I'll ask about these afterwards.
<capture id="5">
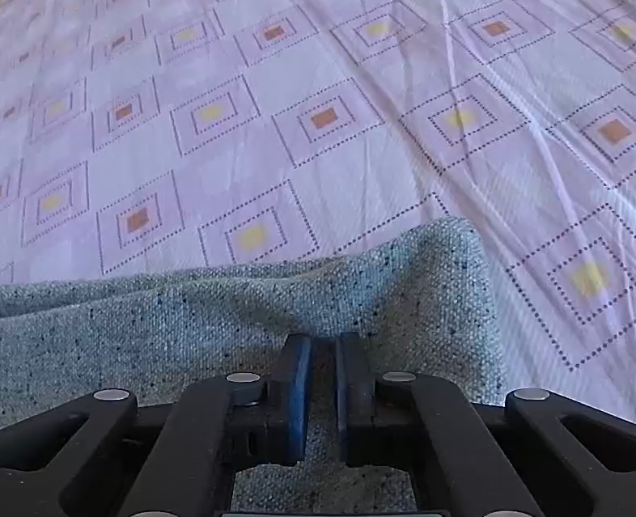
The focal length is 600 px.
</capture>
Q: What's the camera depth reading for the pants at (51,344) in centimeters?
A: 16.4 cm.
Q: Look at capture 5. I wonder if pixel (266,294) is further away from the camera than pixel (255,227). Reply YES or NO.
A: NO.
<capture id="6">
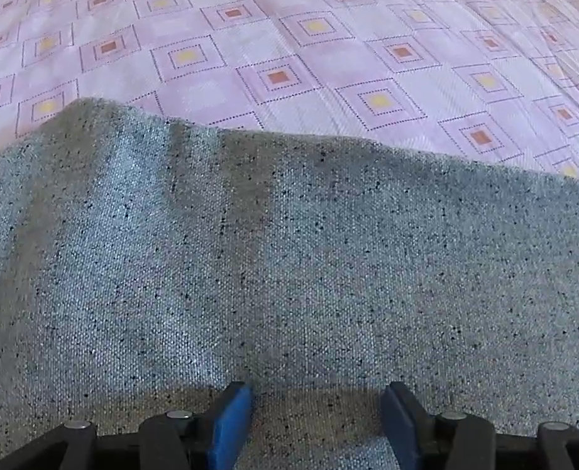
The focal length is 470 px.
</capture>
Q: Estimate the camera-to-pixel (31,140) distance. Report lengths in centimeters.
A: 19.6 cm.
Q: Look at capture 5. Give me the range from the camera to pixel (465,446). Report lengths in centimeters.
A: 7.4 cm.
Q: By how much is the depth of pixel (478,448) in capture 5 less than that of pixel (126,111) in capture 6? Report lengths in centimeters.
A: 12.2 cm.
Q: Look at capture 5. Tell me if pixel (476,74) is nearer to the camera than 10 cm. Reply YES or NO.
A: NO.
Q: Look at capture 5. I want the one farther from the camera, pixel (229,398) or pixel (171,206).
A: Pixel (171,206).
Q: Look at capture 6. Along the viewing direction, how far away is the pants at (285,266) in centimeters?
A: 17.7 cm.
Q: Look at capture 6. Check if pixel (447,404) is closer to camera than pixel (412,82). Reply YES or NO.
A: YES.
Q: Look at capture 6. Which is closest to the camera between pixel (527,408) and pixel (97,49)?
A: Pixel (527,408).
